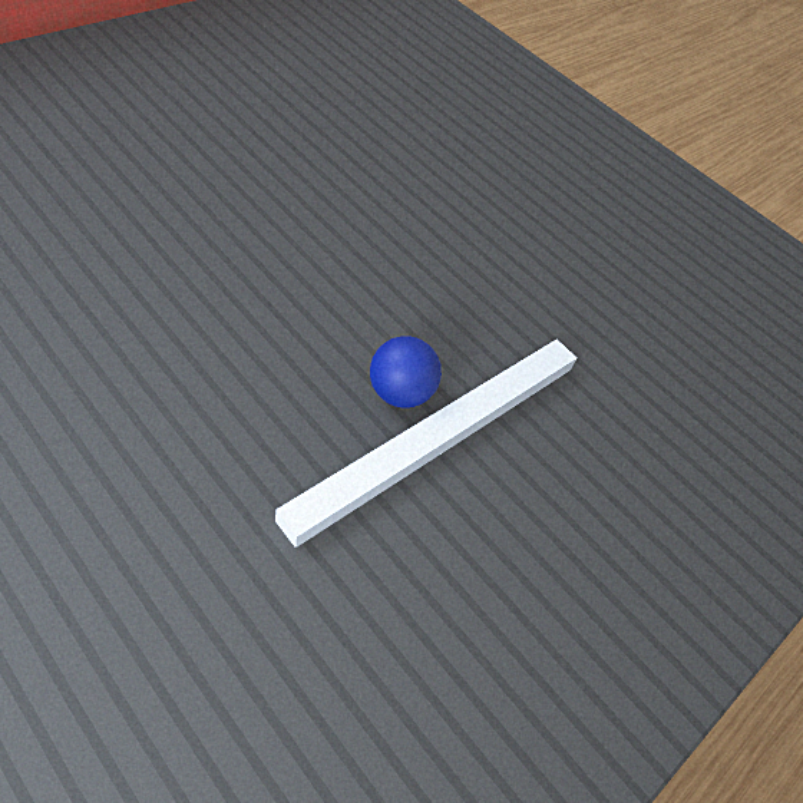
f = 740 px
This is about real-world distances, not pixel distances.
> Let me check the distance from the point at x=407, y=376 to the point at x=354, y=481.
Around 0.062 m
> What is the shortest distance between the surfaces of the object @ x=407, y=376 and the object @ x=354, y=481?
Around 0.008 m
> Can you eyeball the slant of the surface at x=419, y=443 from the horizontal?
Around 0°
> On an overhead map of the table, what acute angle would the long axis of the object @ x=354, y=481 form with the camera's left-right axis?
Around 40°
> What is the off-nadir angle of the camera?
Around 37°
